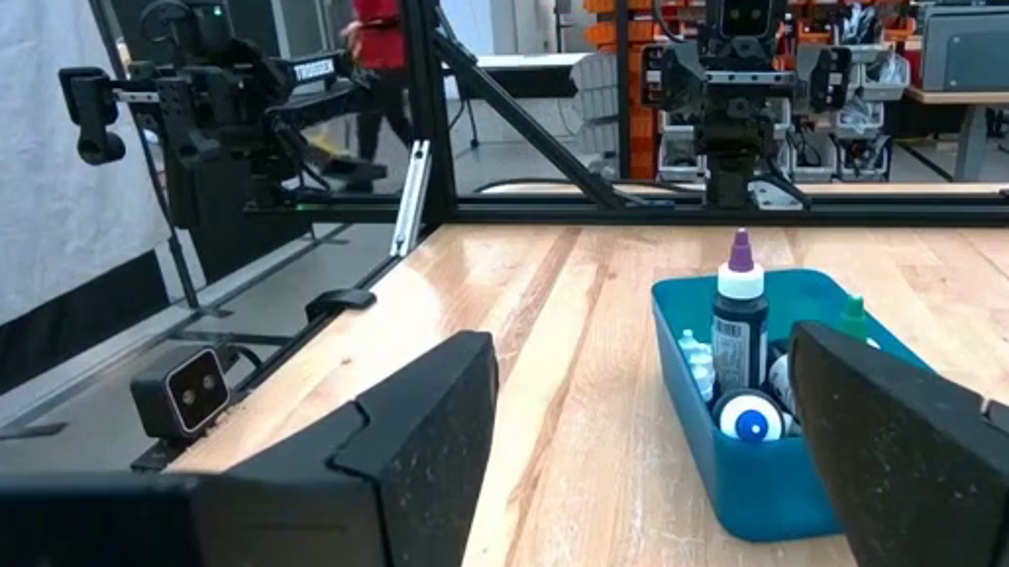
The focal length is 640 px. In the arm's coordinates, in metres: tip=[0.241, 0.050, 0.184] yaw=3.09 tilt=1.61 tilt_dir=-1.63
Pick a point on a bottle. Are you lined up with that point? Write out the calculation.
Bottle: at (741, 309)
Going straight down, the gripper lands: below the image
Error right in the image ≈ 0.068 m
Error up in the image ≈ 0.217 m
Image right, in the arm's axes = (cos(yaw), sin(yaw)) = (cos(3.09), sin(3.09)) = (-0.999, 0.052)
Image up, in the arm's axes = (-sin(yaw), cos(yaw)) = (-0.052, -0.999)
Move = error right · image right + error up · image up = 0.068 · (-0.999, 0.052) + 0.217 · (-0.052, -0.999) = (-0.079, -0.213) m
Goal = tip + move = (0.241, 0.050) + (-0.079, -0.213) = (0.162, -0.163) m
Distance to move = √((-0.079)² + (-0.213)²) = 0.227 m
Lined up (within 0.02 m)? 0.227 ≥ 0.02, so no
